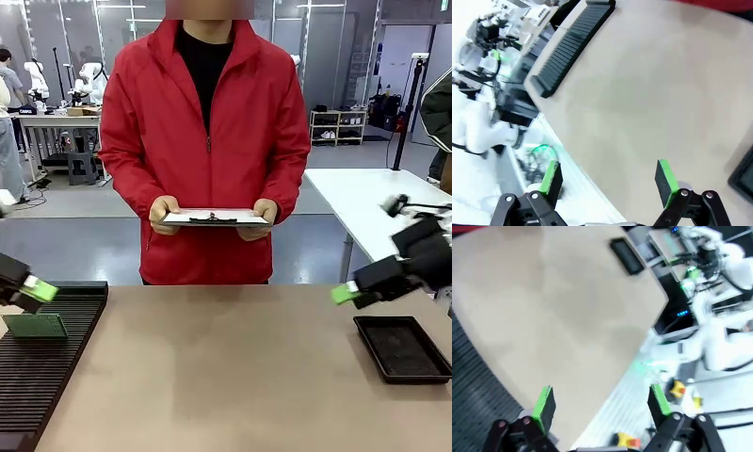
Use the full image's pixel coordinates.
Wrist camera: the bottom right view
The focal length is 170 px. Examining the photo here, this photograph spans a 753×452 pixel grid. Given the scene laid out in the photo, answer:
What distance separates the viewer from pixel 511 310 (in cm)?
33.1

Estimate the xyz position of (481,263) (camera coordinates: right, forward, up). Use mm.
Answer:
(-280, 295, 180)

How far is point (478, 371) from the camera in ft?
0.792

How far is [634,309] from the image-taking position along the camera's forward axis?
631 mm

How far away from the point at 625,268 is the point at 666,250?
1213 millimetres

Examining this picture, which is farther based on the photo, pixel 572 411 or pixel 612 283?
pixel 612 283

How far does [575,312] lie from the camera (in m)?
0.449

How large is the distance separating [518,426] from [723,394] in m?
3.097

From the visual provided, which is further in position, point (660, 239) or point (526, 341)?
point (660, 239)

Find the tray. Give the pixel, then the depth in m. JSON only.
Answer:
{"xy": [627, 256], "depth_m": 0.682}

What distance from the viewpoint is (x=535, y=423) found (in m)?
0.091

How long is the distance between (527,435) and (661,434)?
0.075m

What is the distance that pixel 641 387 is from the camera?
77.5 cm

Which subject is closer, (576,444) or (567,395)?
(567,395)

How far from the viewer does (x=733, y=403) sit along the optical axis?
6.512 ft

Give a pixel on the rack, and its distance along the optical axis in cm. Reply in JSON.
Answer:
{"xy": [471, 390], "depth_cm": 22.3}

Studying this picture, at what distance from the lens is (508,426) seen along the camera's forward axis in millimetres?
83

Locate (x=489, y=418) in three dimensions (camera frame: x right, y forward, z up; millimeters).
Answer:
(-196, 229, -134)

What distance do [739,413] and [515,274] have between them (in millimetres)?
1043
